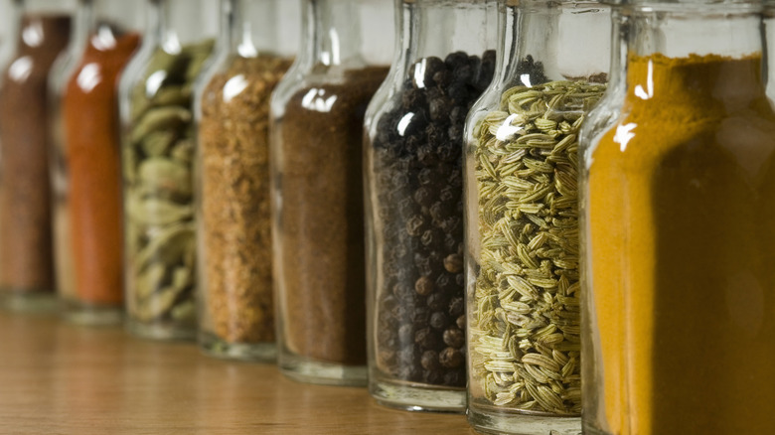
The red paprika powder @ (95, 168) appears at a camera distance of 609 mm.
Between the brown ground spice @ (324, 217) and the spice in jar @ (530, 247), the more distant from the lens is the brown ground spice.
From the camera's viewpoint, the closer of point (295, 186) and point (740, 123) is point (740, 123).
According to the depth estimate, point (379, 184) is 480 mm from the camera.
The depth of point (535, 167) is 436 mm.
